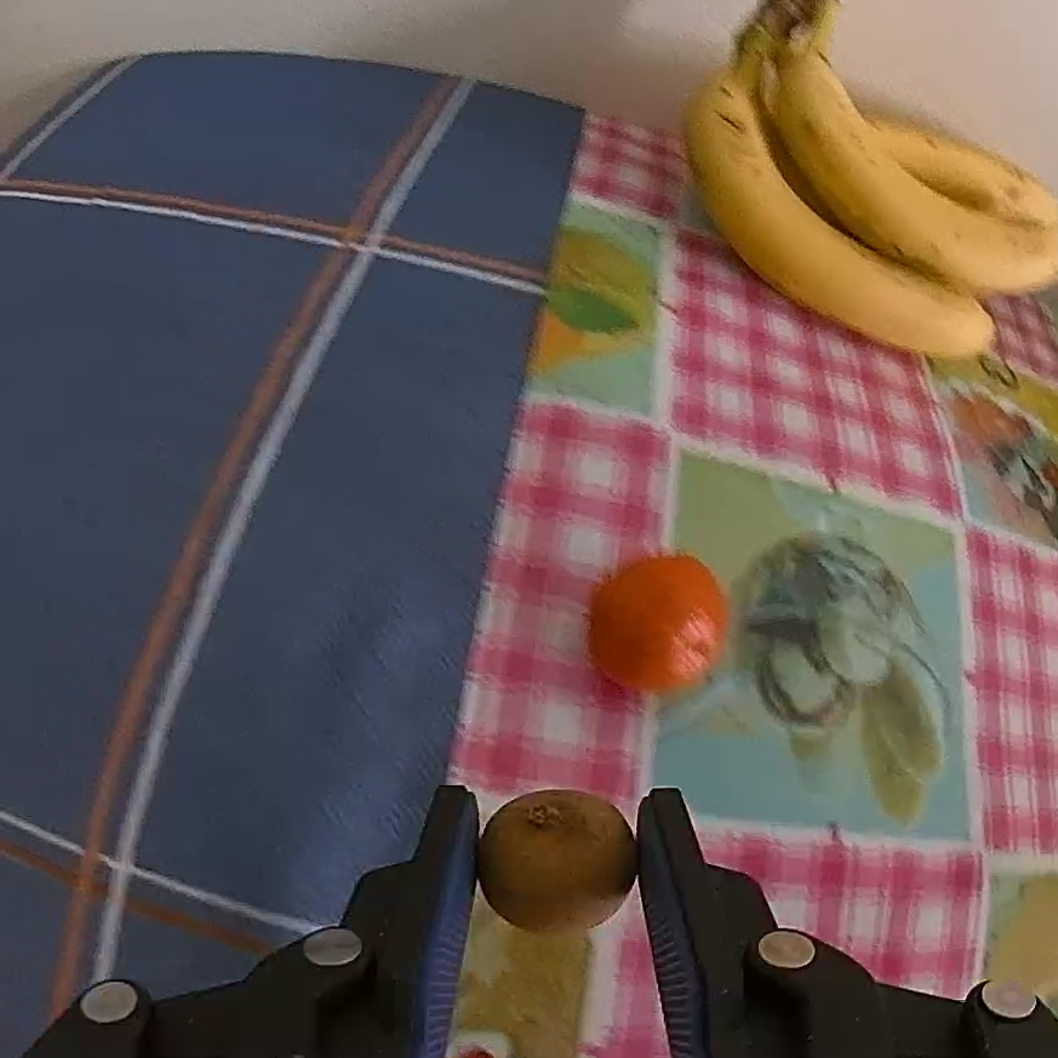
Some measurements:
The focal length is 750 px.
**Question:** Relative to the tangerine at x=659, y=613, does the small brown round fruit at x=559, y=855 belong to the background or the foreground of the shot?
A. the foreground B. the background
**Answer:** A

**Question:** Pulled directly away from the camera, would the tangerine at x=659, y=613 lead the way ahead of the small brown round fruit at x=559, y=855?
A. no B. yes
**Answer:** B

